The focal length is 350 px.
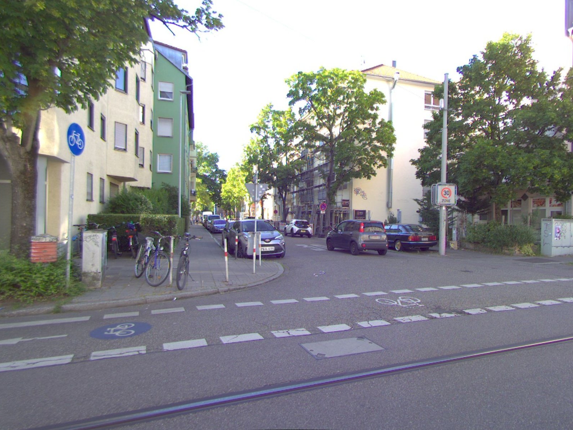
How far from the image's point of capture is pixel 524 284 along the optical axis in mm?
8087

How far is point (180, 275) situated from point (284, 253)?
22.3 ft

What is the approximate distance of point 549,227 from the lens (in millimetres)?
15636

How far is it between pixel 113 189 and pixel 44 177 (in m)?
7.99

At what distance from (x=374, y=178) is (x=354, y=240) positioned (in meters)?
19.6

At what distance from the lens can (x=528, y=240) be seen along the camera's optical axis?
15.9m

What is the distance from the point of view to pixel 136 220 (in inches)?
503

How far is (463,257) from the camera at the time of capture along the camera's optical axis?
14.4 metres

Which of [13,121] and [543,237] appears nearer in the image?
[13,121]

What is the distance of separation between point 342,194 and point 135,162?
20.4 m

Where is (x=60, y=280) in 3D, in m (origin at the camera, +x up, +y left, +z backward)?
(-1.12, 4.01, -6.38)

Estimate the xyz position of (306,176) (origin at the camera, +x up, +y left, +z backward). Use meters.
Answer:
(4.50, -2.43, -43.39)

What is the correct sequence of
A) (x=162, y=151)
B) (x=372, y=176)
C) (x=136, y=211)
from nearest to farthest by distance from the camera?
(x=136, y=211) → (x=162, y=151) → (x=372, y=176)

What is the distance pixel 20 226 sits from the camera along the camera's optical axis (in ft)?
21.5

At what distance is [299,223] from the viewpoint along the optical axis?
3013cm

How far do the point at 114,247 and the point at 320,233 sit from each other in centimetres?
2036

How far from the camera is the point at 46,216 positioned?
11.0 meters

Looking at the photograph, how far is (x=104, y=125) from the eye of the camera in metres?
16.5

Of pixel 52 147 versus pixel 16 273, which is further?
pixel 52 147

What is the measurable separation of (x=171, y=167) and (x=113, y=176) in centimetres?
1229

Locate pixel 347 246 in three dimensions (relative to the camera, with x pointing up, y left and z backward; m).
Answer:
(-1.37, -2.74, -15.71)

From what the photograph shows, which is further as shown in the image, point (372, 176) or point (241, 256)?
point (372, 176)

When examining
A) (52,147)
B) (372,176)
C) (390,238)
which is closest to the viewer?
(52,147)
